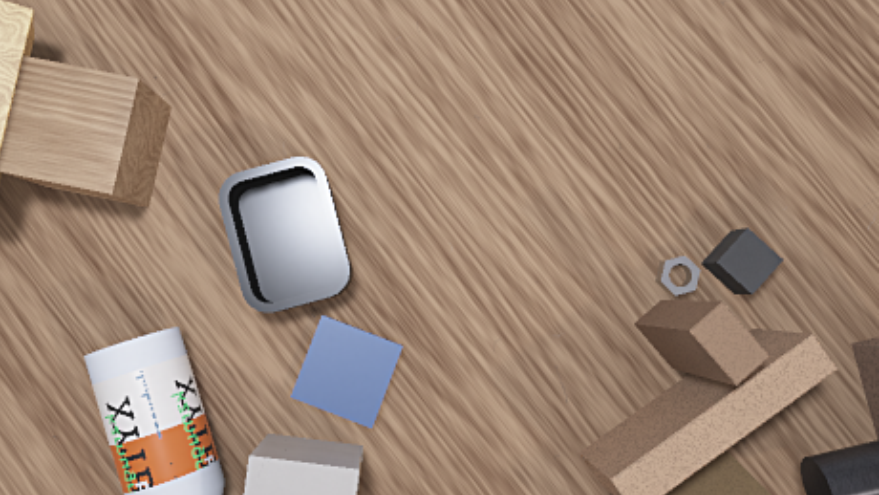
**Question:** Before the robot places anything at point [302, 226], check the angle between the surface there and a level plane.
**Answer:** ~0°

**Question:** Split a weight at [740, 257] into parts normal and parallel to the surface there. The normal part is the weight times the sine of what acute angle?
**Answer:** ~89°

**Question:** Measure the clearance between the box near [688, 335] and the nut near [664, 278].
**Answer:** ~0.5 cm

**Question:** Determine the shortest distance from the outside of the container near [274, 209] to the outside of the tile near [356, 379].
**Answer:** ~0.8 cm

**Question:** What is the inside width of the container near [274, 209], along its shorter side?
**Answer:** ~4.6 cm

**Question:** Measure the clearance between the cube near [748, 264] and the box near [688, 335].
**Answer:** ~3.0 cm

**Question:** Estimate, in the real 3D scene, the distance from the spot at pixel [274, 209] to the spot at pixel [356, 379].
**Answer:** ~10.2 cm

